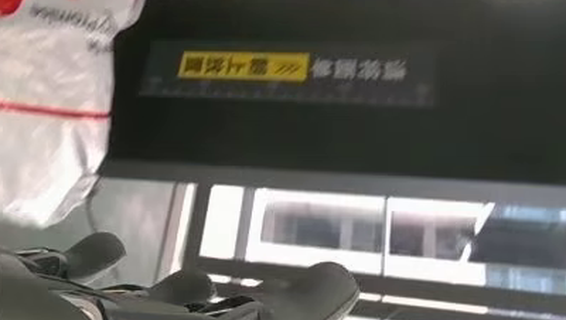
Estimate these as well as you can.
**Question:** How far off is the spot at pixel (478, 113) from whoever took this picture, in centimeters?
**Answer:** It's roughly 25.8 centimeters from the lens.

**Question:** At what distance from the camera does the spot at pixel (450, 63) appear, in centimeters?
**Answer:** The depth is 26.9 centimeters.

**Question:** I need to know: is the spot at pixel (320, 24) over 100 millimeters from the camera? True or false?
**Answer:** true

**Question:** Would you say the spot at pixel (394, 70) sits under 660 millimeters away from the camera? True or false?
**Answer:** true

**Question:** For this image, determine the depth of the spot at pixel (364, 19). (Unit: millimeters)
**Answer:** I'd say 284 millimeters.

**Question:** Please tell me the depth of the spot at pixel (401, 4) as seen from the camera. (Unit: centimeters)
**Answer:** Maybe 28.5 centimeters.

